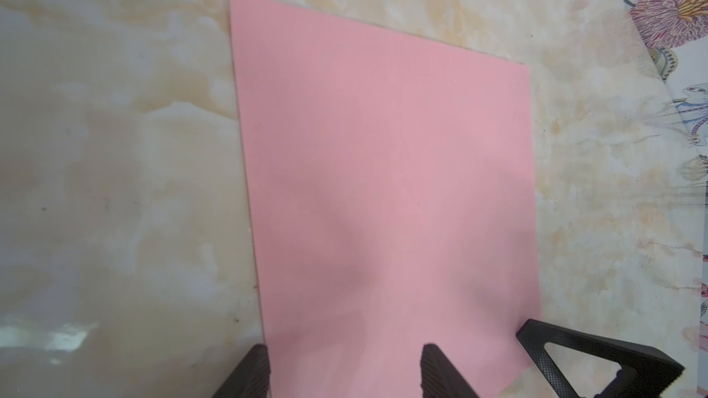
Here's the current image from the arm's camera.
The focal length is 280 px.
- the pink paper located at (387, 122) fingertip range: 9.2 cm
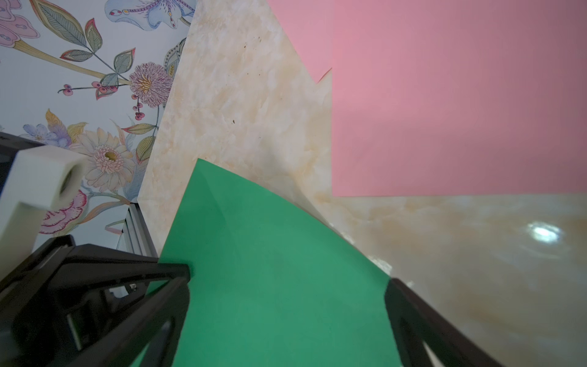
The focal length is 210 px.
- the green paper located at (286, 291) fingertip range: 7.5 cm
